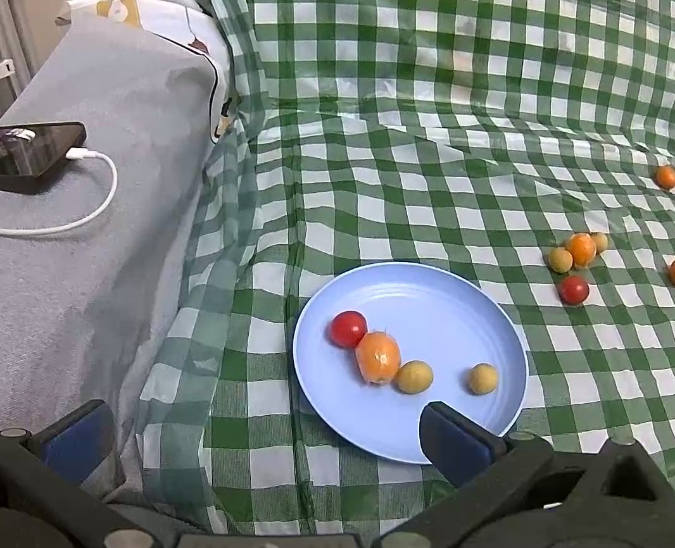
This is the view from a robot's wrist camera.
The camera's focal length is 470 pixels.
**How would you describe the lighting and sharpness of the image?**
Brightly lit and mostly clear

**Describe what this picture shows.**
A gripper is over a green and white checked cloth with a light blue plate holding small red, orange and tan round fruits, more of them lying on the cloth to the right, and a black device with a white cable on grey fabric at the left.

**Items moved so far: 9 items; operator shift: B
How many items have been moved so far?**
9 items

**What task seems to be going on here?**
Sorting or gathering small fruits on a plate

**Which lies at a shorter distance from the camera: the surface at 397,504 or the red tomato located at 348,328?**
surface at 397,504

